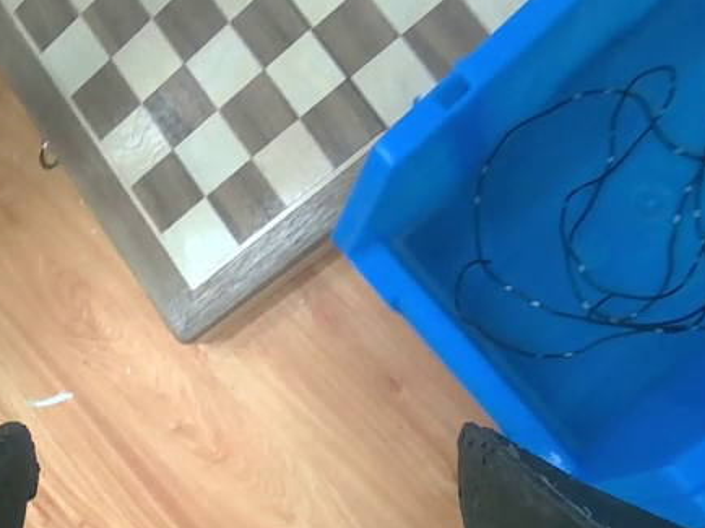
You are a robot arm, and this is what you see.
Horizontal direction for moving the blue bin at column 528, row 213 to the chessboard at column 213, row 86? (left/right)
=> left
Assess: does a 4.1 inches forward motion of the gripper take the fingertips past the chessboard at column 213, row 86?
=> no
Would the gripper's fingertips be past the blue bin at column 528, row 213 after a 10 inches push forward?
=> yes
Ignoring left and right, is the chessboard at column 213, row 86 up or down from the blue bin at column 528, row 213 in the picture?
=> up
